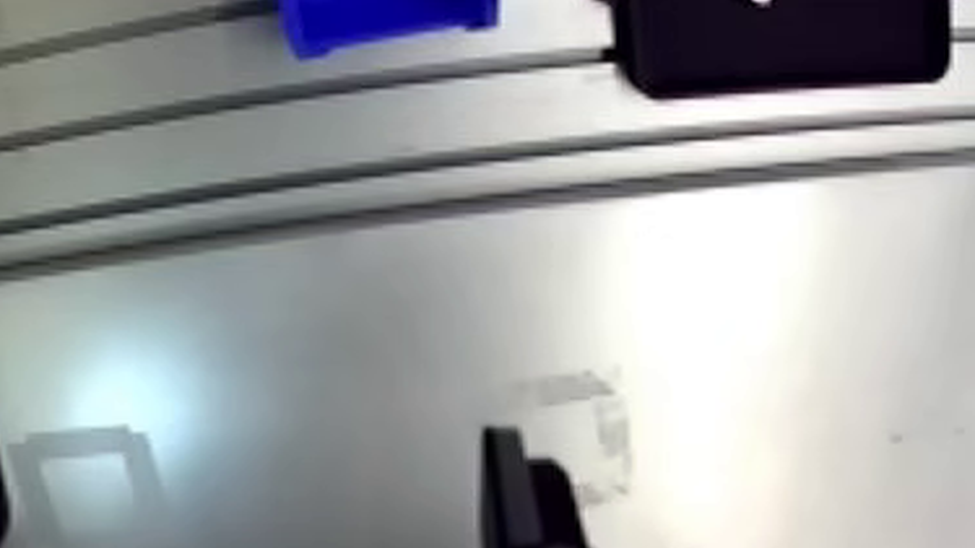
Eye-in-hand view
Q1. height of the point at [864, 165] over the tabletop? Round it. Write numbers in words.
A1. Zero inches.

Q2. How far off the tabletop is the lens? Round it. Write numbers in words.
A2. Twenty-one inches.

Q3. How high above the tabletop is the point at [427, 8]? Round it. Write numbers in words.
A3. One inch.

